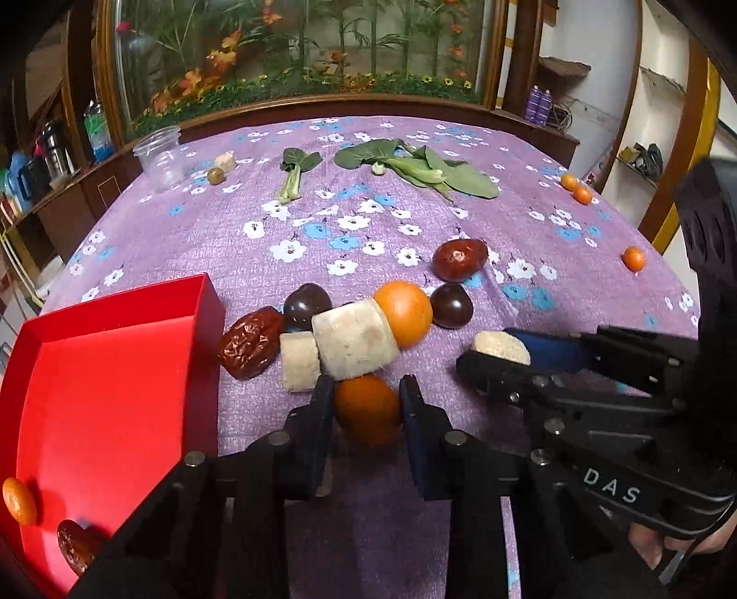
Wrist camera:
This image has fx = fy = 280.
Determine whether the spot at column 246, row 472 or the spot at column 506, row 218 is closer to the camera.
The spot at column 246, row 472.

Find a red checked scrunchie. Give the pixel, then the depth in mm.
Not in view.

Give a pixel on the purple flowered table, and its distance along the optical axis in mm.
column 576, row 286, 204mm

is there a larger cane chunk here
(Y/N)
Y.

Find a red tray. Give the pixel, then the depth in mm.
column 198, row 360, 117mm

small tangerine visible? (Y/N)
Y.

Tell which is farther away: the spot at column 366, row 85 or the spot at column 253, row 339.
The spot at column 366, row 85.

